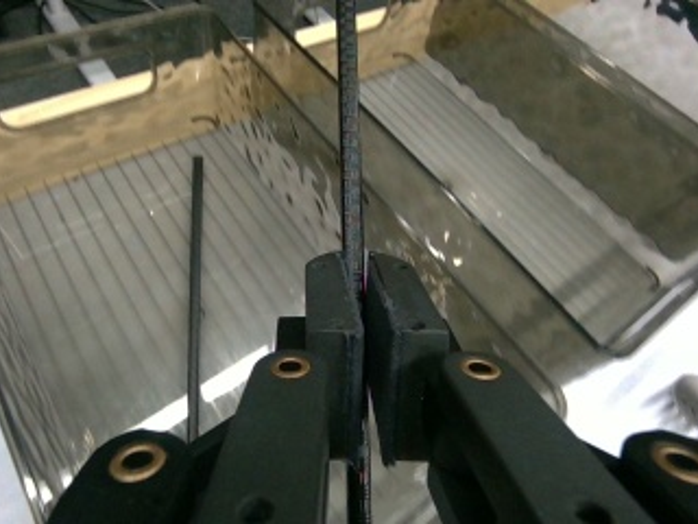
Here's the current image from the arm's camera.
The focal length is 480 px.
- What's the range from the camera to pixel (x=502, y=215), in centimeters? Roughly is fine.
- Close to 31 centimeters.
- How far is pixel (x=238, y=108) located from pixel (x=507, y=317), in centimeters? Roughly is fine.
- Just about 18 centimeters.
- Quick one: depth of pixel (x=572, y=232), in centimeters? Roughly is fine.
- 32 centimeters.
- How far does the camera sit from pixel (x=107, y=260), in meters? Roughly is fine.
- Somewhere near 0.24 meters.
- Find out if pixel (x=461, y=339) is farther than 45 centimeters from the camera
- No
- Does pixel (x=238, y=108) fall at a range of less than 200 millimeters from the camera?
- No
